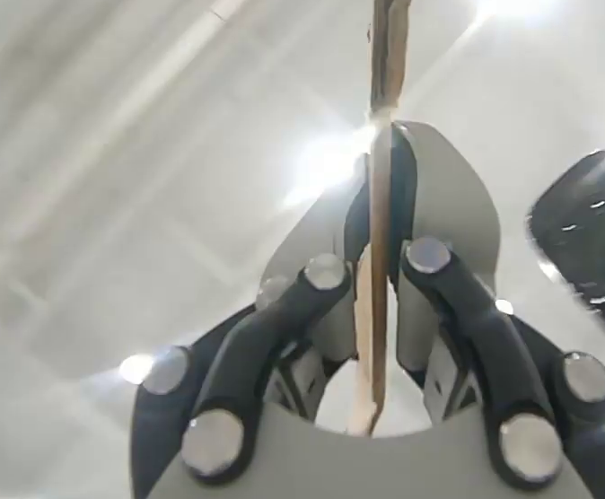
Who's closer to the camera, point <585, 198> or point <308, 93>? -> Point <585, 198>
Who's closer to the camera, point <505, 6> or point <162, 228>? -> Point <505, 6>
Who's closer to the camera, point <276, 98> or point <599, 204>? -> Point <599, 204>
